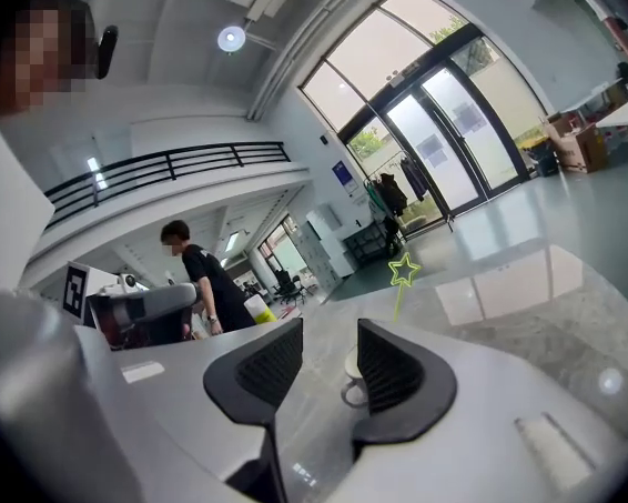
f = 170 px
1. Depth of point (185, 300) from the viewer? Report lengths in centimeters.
16.6 cm, roughly.
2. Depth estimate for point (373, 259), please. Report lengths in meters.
I'd say 3.436 m.
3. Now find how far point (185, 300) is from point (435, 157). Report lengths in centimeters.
They're about 342.0 cm apart.
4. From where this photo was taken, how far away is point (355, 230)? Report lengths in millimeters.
Roughly 3484 mm from the viewpoint.
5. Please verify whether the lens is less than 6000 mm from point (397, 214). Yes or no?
yes
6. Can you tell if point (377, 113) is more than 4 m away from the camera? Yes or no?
no
